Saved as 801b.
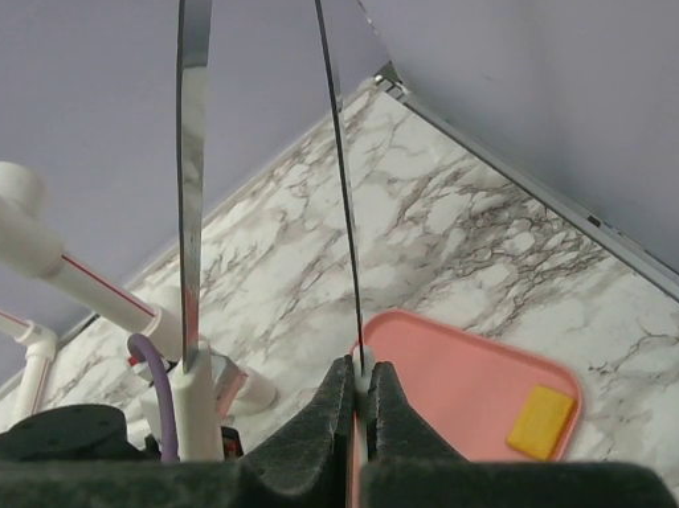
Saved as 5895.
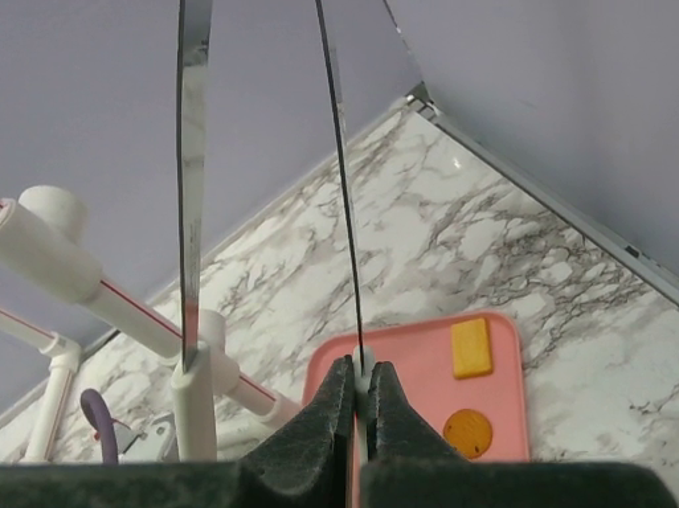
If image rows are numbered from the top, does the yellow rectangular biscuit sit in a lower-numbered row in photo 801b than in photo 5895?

no

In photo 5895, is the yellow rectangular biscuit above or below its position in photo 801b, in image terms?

above

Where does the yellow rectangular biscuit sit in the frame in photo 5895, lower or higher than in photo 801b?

higher

